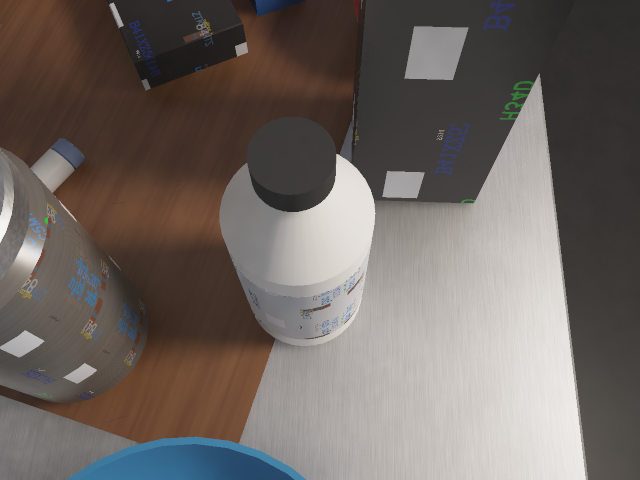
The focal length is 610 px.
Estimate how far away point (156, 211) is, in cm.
35.6
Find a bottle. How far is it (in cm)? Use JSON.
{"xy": [299, 232], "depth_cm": 21.8}
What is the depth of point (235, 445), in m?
0.260
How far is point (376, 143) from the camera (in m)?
0.300
